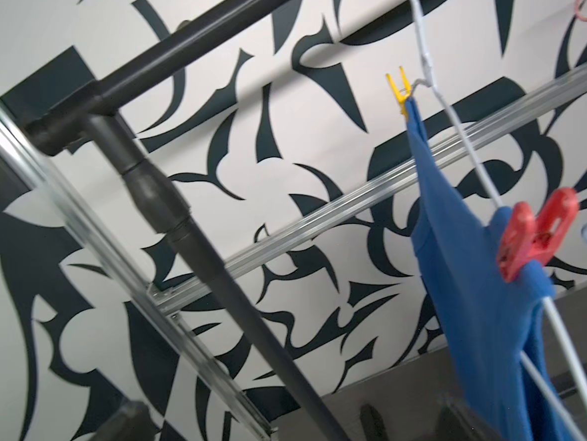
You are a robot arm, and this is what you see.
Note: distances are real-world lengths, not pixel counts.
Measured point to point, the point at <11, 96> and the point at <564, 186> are 93.0cm apart.
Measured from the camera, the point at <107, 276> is 56.8cm away.
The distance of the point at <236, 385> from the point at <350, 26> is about 69.4cm.
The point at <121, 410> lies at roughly 8.9cm from the camera.
